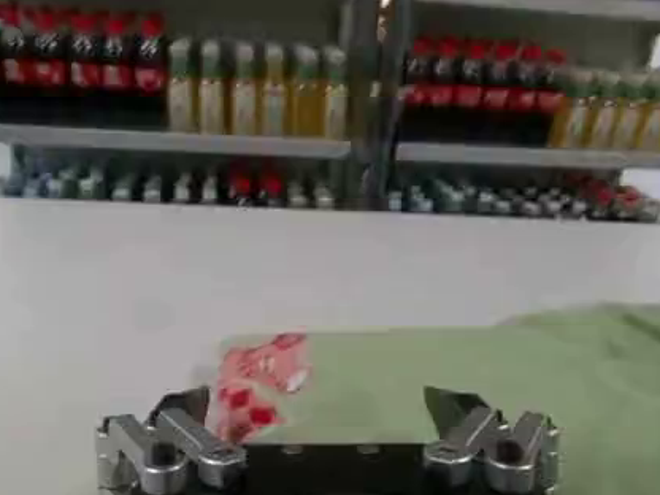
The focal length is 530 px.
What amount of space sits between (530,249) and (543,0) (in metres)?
0.965

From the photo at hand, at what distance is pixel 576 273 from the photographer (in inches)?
20.31

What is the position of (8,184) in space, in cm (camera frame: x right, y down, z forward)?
(-78.6, -15.4, 122.3)

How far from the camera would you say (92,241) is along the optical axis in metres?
0.469

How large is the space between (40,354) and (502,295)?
0.360 meters

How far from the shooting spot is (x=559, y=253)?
55.5 centimetres

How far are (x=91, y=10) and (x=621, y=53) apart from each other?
1.568 m

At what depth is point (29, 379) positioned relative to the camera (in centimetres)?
29.2

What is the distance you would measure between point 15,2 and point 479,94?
48.05 inches

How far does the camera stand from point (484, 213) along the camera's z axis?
143.7 cm

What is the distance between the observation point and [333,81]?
126.0 centimetres

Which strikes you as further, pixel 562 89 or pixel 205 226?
pixel 562 89

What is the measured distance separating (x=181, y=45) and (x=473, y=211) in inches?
33.30

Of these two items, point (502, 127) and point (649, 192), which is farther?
point (649, 192)

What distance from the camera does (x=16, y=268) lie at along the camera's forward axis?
40.8cm

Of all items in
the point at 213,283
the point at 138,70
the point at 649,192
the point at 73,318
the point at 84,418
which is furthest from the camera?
the point at 649,192

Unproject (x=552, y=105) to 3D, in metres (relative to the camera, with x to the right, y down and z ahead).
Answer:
(0.556, -0.355, 1.373)

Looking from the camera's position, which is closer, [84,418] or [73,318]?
[84,418]

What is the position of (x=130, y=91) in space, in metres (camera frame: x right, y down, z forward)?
(-0.455, -0.356, 1.173)

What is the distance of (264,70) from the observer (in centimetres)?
123.4

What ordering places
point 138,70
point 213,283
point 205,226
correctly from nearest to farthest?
point 213,283 < point 205,226 < point 138,70

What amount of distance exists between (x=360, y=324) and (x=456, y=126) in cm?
108.3

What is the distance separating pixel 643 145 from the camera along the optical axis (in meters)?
1.458
